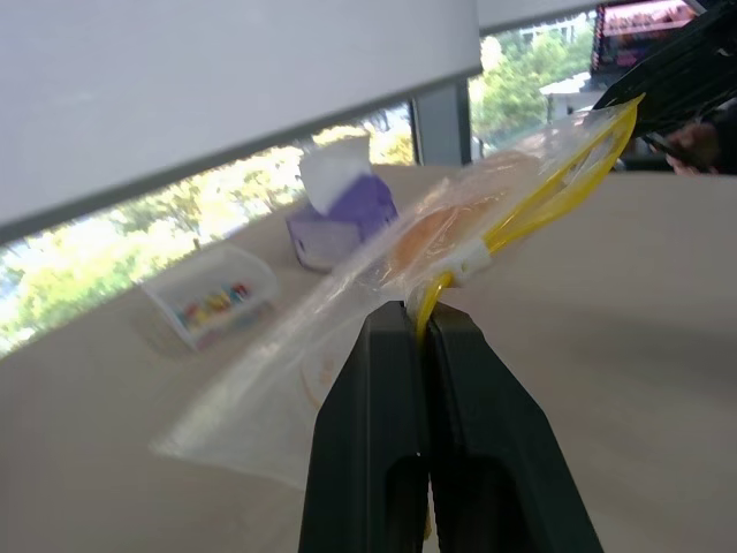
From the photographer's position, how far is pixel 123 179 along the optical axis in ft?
2.159

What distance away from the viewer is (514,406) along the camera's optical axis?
6.5cm

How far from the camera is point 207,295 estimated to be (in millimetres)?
439

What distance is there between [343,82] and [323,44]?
8.7 cm

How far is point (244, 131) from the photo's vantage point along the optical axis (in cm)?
79.9

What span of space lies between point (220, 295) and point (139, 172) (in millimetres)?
357

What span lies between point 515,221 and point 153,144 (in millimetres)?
714

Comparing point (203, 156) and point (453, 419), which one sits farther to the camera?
point (203, 156)

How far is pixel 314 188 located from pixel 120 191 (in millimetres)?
374

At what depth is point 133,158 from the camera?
2.174ft

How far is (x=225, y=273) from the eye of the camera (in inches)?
18.07

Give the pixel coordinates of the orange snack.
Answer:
[445, 229]

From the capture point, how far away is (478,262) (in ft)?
0.297

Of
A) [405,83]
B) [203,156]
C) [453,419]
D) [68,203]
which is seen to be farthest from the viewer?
[405,83]

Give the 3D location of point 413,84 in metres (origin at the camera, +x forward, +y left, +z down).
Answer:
(1.093, -0.113, -0.474)

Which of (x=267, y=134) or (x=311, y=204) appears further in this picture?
(x=267, y=134)

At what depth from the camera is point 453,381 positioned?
67mm

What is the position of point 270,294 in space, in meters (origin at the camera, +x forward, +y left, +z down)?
(0.432, 0.092, 0.013)
